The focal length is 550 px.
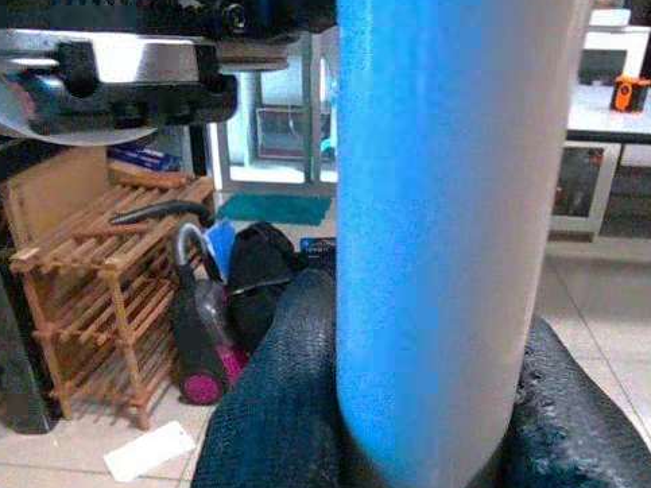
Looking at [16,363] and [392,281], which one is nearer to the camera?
[392,281]

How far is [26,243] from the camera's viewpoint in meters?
1.123

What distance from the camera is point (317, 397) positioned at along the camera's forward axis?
0.064m

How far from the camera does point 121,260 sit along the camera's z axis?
108.7cm

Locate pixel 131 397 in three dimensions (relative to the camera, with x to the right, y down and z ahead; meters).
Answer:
(-0.446, 0.354, 1.266)

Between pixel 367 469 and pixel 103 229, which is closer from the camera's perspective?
pixel 367 469

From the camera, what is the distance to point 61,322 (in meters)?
1.175

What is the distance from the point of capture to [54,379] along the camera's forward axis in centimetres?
121.9

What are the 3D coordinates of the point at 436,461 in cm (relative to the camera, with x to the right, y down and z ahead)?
(1.2, 2.4, 6.0)

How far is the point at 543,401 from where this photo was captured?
62 millimetres

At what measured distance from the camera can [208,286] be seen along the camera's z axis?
1.264 metres

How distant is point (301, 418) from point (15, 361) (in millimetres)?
1294

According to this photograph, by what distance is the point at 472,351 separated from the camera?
5.6 cm

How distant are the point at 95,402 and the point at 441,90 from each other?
139.8cm

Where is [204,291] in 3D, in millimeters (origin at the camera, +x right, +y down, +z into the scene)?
(-274, 111, 1249)

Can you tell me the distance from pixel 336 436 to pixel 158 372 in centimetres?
131.8

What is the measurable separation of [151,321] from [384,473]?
1204 mm

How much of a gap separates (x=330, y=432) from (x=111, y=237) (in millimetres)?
1187

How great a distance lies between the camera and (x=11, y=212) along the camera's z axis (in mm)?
1092

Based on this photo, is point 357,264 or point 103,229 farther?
point 103,229
